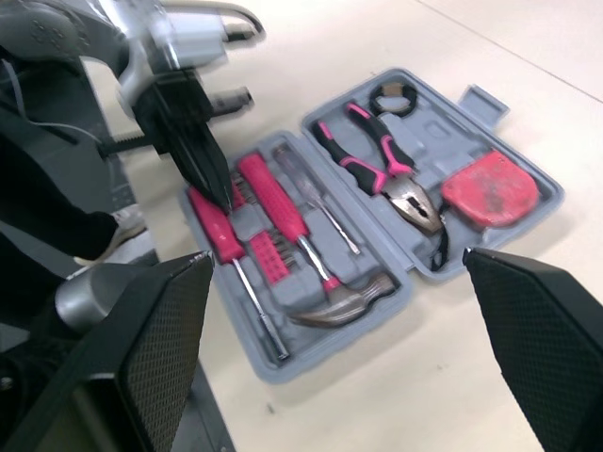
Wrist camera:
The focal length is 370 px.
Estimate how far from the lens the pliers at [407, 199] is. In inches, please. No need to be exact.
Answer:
11
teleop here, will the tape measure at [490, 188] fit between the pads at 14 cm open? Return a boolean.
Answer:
True
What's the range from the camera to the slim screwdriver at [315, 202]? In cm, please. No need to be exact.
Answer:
30
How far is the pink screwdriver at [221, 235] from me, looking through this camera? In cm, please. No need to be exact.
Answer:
29
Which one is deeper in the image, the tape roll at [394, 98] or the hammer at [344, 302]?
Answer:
tape roll
